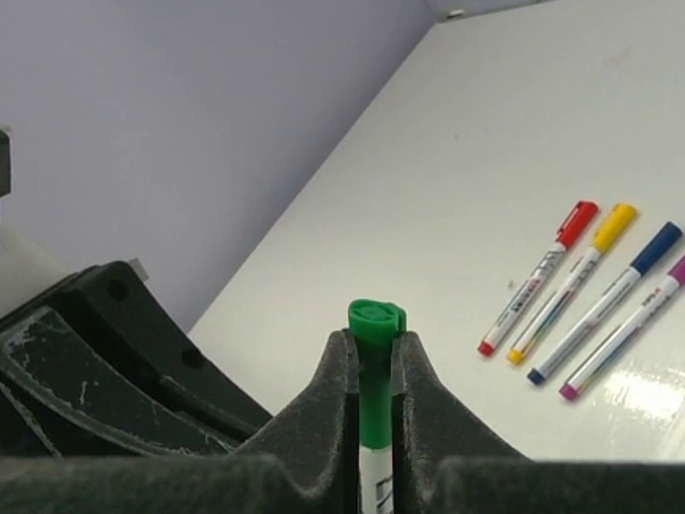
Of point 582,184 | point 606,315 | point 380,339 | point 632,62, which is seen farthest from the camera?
point 632,62

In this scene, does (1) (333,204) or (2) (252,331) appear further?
(1) (333,204)

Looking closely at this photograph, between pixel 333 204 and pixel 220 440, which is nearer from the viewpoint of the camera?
pixel 220 440

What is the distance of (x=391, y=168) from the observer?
2.353 feet

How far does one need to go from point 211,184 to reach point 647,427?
0.621 metres

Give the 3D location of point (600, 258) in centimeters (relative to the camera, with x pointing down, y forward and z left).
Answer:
(0.1, 43.0, -18.3)

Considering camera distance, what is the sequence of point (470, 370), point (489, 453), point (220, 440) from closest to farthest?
1. point (489, 453)
2. point (220, 440)
3. point (470, 370)

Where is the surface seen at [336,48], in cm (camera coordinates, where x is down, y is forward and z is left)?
(-28.8, 87.1, 0.7)

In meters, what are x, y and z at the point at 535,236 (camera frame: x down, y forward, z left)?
(-0.016, 0.488, -0.154)

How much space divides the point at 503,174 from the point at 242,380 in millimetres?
332

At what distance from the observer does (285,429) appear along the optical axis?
8.8 cm

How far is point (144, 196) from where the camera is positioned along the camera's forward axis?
2.553 feet

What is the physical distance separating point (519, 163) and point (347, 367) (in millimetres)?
486

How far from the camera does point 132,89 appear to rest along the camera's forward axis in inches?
29.47

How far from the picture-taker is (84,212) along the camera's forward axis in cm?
74.7

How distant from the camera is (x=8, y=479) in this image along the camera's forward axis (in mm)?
35

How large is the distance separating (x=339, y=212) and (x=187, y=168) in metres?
0.210

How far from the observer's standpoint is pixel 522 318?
441 millimetres

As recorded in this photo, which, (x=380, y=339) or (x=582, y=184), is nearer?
(x=380, y=339)

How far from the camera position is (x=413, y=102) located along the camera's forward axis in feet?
2.588

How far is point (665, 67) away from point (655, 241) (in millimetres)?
202

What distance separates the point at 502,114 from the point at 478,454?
23.61 inches

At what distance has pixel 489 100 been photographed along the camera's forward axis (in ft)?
2.190
